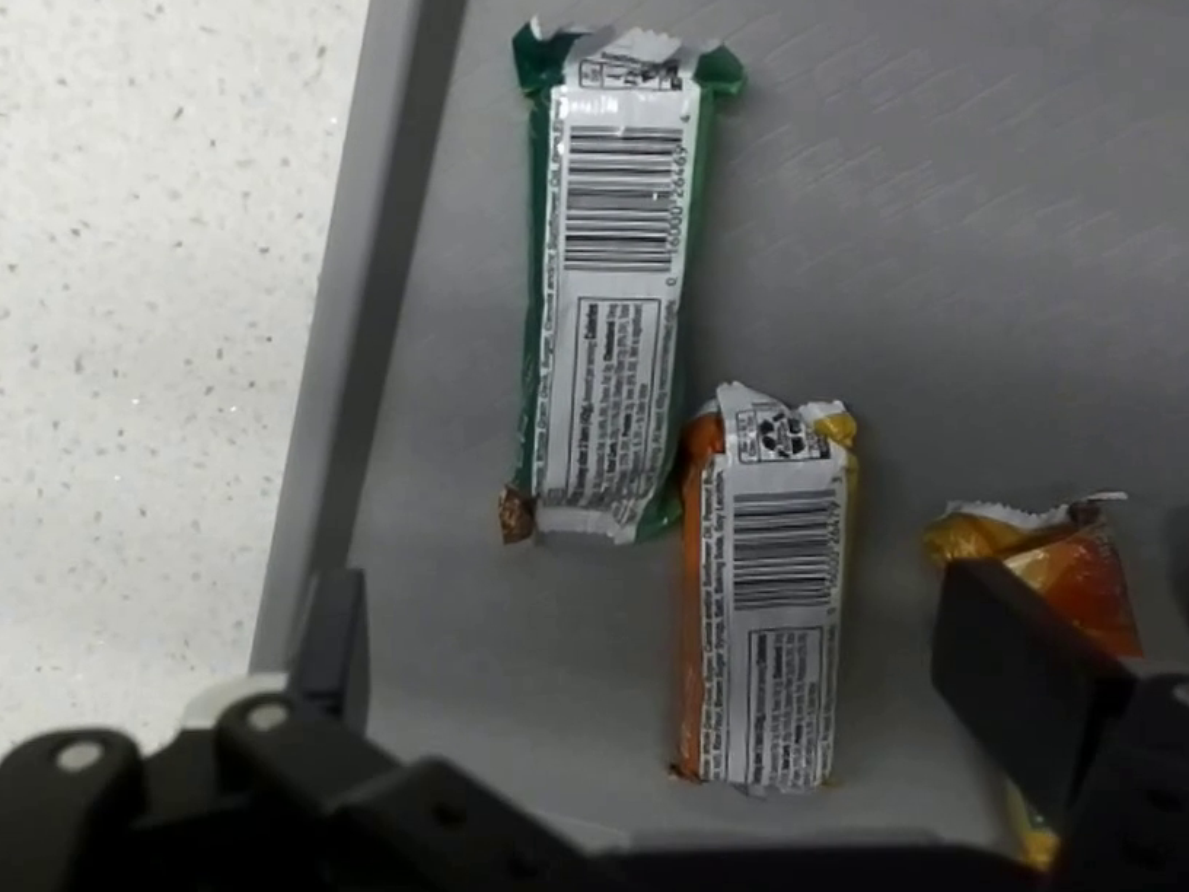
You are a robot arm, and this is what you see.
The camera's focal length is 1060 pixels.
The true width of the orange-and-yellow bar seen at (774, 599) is 4 cm.
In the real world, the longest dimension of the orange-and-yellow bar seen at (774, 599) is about 11 cm.
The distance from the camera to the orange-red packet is 26 cm.
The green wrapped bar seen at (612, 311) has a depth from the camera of 26 cm.
